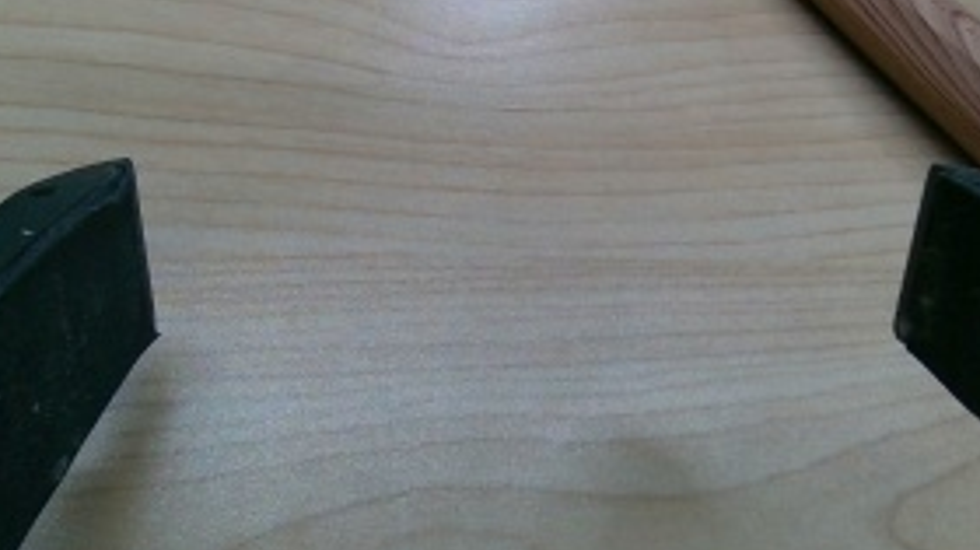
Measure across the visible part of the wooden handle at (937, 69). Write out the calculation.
Real size ≈ 2.1 cm
Edge pixels: (913, 99), (979, 18)
Size in pixels = sqrt((979 - 913)^2 + (99 - 18)^2) = 104 px
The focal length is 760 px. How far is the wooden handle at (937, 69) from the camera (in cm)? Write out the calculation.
Depth = focal length * real size / size in pixels = 760 * 2.1 / 104 = 15.3 cm
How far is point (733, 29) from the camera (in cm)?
16.8
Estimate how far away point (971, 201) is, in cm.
7.4
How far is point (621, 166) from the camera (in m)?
0.14
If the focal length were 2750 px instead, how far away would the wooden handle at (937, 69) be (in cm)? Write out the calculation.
Depth = focal length * real size / size in pixels = 2750 * 2.1 / 104 = 55.5 cm
